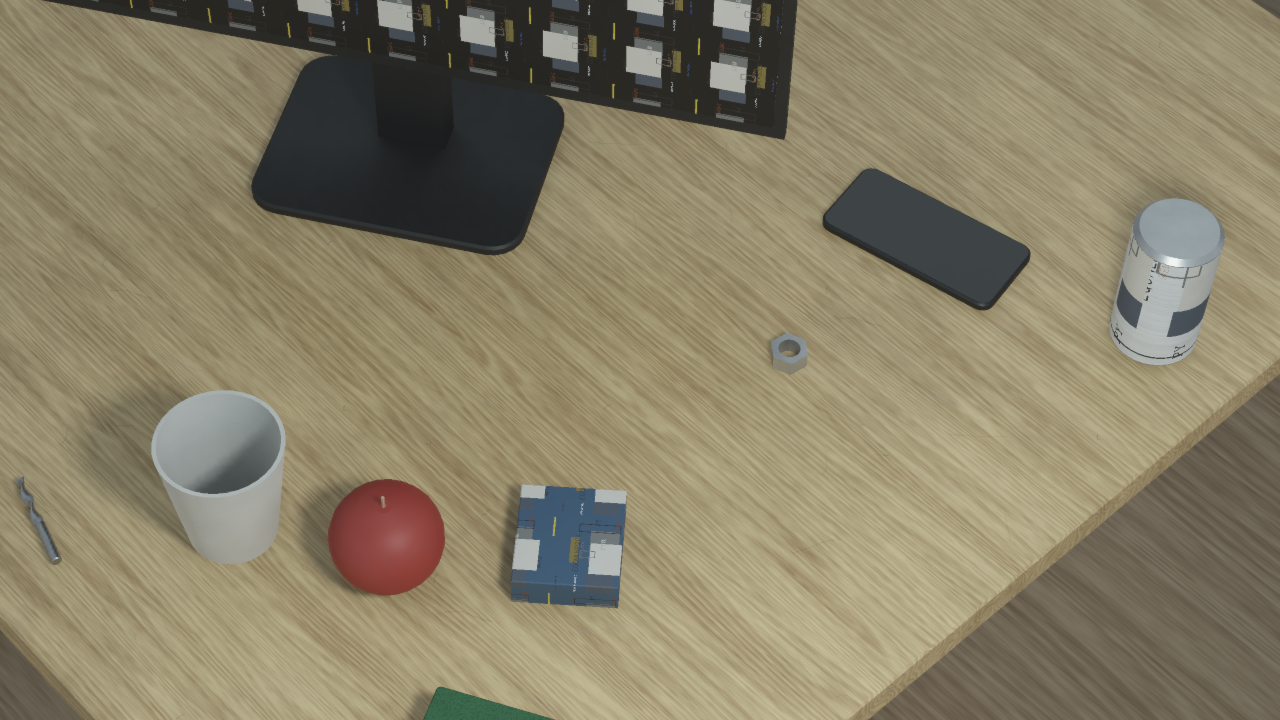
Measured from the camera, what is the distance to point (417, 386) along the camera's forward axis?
2.010 m

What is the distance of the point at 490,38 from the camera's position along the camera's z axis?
2018 millimetres

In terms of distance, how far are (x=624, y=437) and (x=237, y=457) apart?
0.921 ft

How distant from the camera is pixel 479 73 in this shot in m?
2.052

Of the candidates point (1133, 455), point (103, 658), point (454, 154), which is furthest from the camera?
point (454, 154)

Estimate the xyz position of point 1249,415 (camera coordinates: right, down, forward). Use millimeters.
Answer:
(682, 62, 3040)

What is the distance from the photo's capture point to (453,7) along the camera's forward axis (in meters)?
2.002

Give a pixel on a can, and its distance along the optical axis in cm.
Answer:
(1166, 281), 195.4 cm

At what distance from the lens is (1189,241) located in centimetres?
194.9

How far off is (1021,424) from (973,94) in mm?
334

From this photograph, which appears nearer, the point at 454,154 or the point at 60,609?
the point at 60,609

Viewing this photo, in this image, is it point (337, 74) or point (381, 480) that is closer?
point (381, 480)

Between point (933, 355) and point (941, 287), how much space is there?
0.063m

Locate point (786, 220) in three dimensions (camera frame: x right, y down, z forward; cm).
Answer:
(11.4, -10.9, 211.7)

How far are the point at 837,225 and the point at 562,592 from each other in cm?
40.3

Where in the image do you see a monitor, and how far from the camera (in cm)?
[476,137], 215.2 cm

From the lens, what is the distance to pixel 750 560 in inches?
75.57

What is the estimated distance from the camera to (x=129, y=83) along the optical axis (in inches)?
86.47

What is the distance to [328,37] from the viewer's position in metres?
2.060
